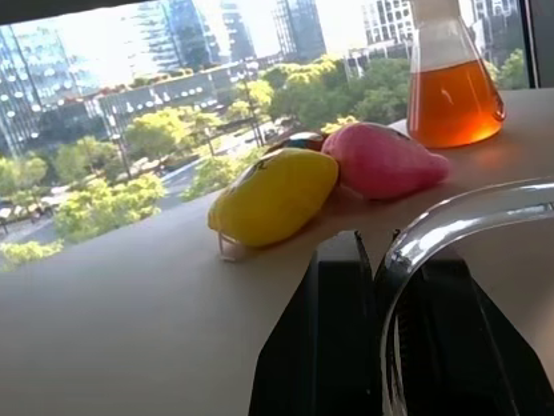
From the surface at (243, 255) to the surface at (5, 3) it is 43.6 centimeters.
Of the surface at (5, 3) and the surface at (243, 255), the camera is closer to the surface at (243, 255).
The estimated distance from the surface at (228, 194) to the surface at (193, 282) is 6.6 centimeters.
Judging by eye, the surface at (429, 114) is 50.1 centimeters from the camera.
